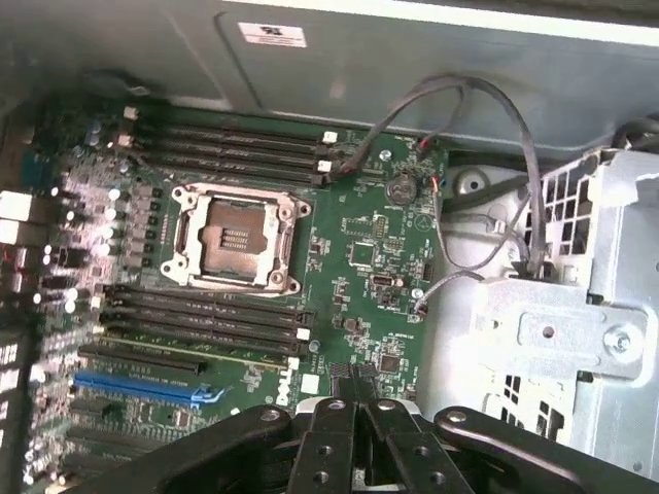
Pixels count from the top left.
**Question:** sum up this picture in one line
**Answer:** It's a view from above into an open computer case with a green motherboard, loose cables and a black gripper at the bottom.

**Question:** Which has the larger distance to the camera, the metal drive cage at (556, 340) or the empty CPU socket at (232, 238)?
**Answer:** The empty CPU socket.

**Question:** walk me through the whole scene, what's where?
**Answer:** A green motherboard sits in a metal computer case, with a square socket near its middle and black memory slots above and below it. Cables loop over the right side next to a light metal bracket with cut-out openings. A black gripper reaches in from the bottom edge.

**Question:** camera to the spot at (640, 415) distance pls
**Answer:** 20.3 cm.

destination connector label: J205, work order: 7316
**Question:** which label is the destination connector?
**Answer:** J205

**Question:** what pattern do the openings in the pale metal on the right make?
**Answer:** They form a grid of roughly rectangular cut-outs separated by thin bars.

